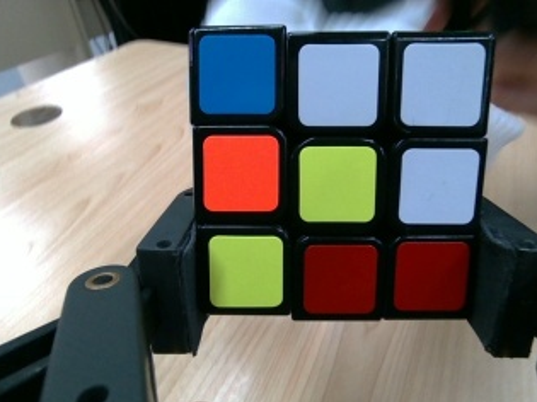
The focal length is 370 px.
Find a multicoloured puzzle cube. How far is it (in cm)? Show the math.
Pixel: (340, 114)
Edge pixels: (195, 169), (482, 179)
Apparent span = √((482 - 195)² + (179 - 169)²) = 287 px
Actual span ≈ 6.1 cm
Depth = focal length · actual span / apparent span = 370 · 6.1 / 287 = 7.9 cm
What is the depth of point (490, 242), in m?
0.08
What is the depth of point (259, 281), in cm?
8.3
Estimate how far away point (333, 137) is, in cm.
7.7
